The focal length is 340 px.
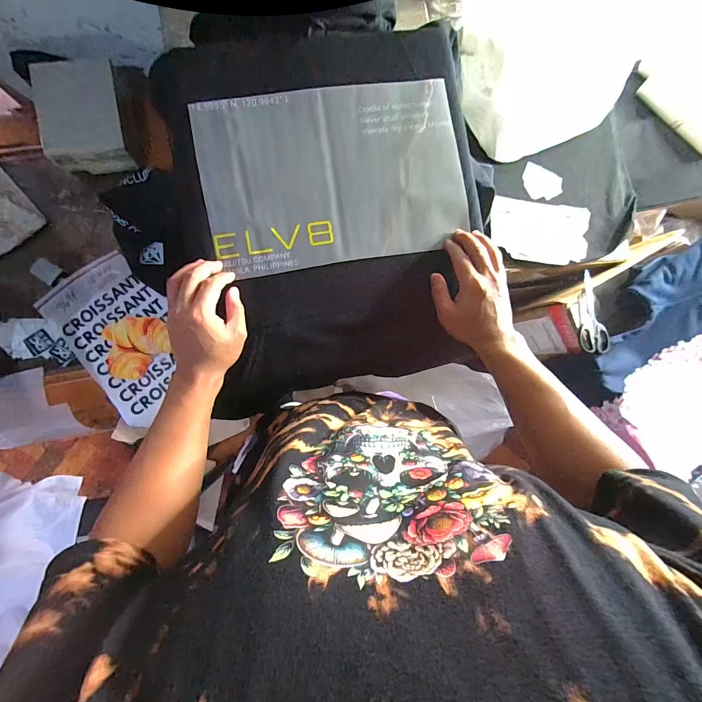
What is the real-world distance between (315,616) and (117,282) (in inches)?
29.47

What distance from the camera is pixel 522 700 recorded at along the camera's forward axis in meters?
0.13

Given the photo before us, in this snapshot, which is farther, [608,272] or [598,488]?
[608,272]

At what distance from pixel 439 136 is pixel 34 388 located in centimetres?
95.4

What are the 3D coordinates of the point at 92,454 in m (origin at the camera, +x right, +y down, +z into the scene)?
(-0.952, 0.381, 1.246)

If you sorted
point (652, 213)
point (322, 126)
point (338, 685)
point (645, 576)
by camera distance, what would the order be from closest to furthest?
point (338, 685) < point (645, 576) < point (322, 126) < point (652, 213)

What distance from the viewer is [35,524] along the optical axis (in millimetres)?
696

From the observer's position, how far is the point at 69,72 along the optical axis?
0.61 metres

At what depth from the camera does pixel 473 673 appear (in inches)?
5.32

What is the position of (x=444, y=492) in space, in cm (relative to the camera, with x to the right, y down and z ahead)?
(6.4, 9.8, 23.3)

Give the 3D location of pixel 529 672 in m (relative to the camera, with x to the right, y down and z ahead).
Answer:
(0.070, 0.127, 0.134)

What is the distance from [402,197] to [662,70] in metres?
0.94

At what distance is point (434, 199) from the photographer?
0.47 m

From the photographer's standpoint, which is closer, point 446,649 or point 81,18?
point 446,649

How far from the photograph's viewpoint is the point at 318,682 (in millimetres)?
136

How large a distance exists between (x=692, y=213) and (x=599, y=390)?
91.5 centimetres

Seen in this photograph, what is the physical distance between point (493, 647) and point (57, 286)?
2.848 feet

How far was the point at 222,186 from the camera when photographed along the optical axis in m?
0.44

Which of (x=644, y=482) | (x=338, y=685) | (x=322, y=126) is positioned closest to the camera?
(x=338, y=685)

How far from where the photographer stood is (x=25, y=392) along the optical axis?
2.409ft

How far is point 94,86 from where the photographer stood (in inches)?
24.61

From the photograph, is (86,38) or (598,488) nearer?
(598,488)

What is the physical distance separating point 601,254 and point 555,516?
78.3 cm
